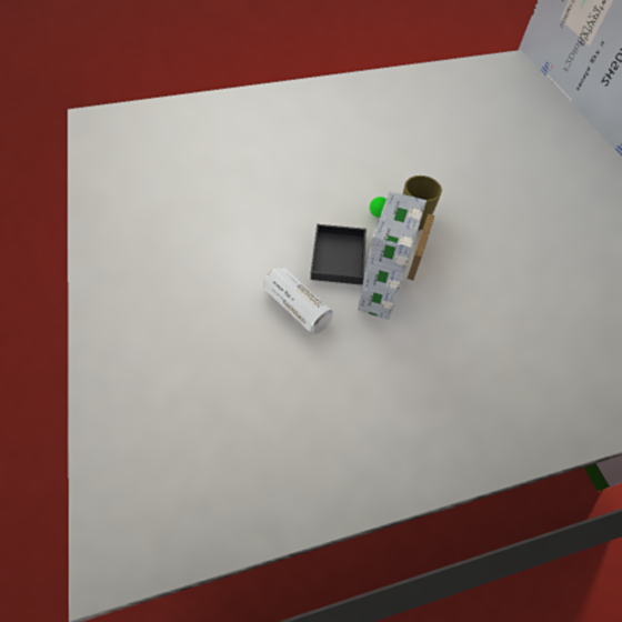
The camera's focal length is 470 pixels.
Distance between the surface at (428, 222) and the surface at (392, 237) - 0.224 m
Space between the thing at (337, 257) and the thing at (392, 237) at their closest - 0.007 m
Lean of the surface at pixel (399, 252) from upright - 0°
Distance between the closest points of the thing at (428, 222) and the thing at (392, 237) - 0.009 m
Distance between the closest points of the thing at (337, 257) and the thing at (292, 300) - 0.034 m
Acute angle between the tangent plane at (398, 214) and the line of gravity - 90°
